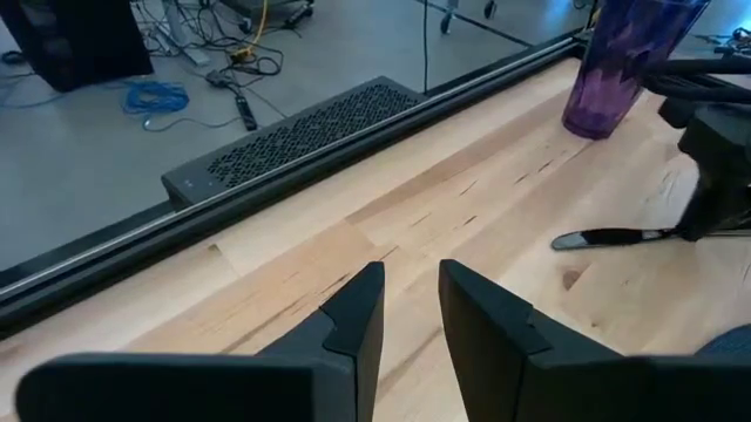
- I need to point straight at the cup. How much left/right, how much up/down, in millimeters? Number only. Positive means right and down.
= +246, -101
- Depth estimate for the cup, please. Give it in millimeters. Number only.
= 367
